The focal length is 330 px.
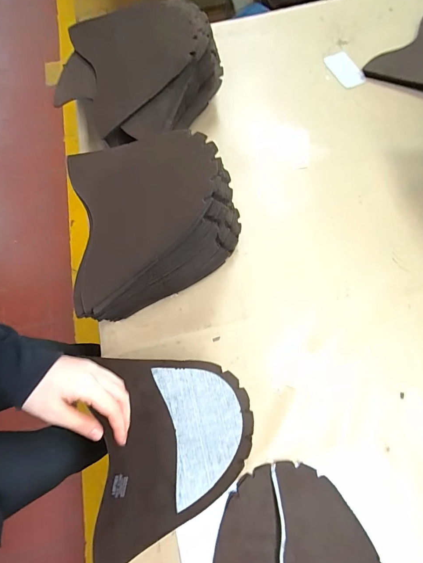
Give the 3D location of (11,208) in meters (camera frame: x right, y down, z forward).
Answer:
(-0.872, -0.314, 1.501)

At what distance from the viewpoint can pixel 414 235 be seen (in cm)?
56.5

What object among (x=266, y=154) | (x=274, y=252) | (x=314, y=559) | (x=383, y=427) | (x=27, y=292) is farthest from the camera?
(x=27, y=292)

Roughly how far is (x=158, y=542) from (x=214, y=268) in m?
0.387

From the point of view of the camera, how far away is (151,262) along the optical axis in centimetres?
40.8

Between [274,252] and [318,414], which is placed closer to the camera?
[318,414]

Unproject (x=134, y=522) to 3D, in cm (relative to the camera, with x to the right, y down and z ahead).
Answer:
(-9.1, 28.7, 37.8)

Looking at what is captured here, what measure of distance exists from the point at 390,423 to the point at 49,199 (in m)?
1.558

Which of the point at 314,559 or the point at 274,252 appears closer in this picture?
the point at 314,559

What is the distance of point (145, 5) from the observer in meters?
0.576

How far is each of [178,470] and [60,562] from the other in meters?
1.255

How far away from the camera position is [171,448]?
1.331 feet

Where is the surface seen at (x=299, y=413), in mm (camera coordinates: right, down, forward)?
(129, 194, 464)

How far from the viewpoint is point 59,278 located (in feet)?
4.967

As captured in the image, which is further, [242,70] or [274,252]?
[242,70]

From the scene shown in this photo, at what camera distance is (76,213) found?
1454 mm

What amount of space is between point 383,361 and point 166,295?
353 mm

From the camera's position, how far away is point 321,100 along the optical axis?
67.2 cm

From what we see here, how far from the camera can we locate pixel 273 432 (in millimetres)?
458

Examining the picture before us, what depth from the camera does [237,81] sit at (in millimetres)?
674

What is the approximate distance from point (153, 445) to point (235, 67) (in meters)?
0.714

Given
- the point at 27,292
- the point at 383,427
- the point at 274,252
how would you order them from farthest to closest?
the point at 27,292 > the point at 274,252 > the point at 383,427

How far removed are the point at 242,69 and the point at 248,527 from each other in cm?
81.0
